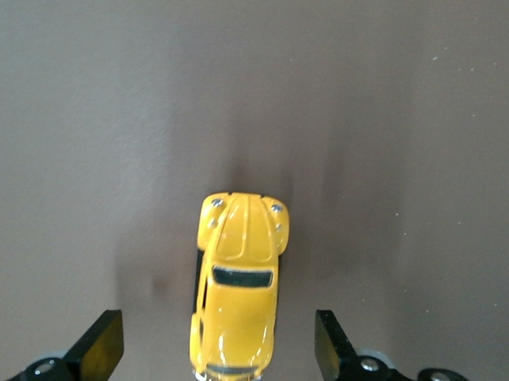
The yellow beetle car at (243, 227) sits 0.047 metres from the gripper's fingertips.
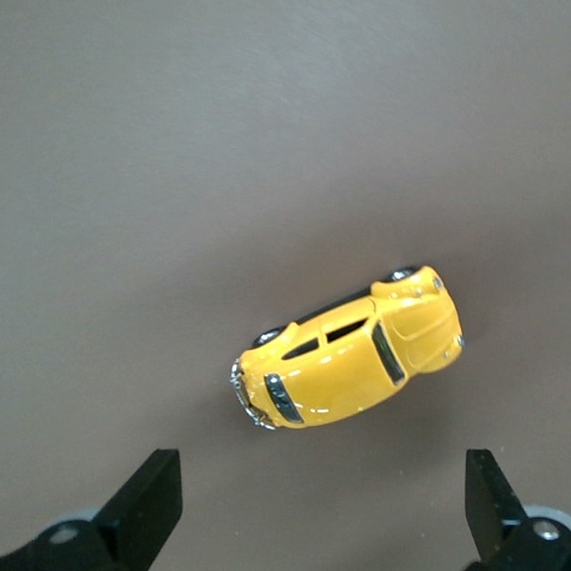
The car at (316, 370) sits 0.048 metres from the gripper's fingertips.
